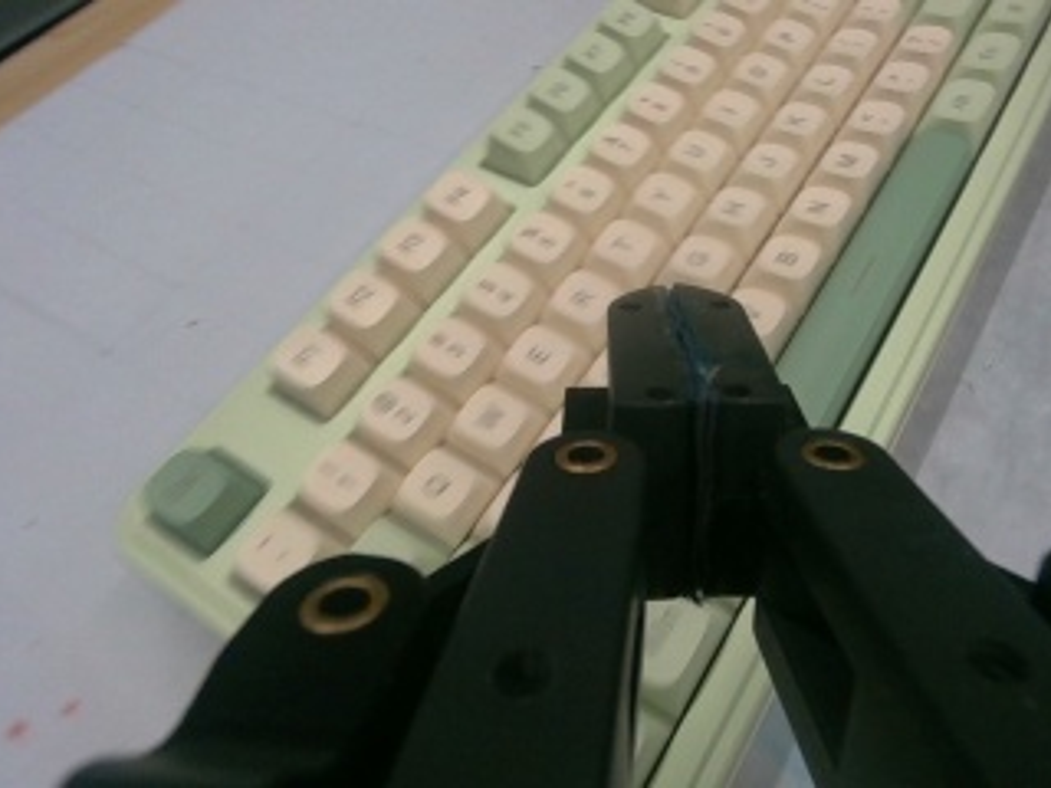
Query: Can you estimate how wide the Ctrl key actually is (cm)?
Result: 1.9
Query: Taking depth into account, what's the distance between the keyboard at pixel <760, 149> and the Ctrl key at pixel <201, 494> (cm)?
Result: 16.0
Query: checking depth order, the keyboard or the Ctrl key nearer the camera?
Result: Ctrl key
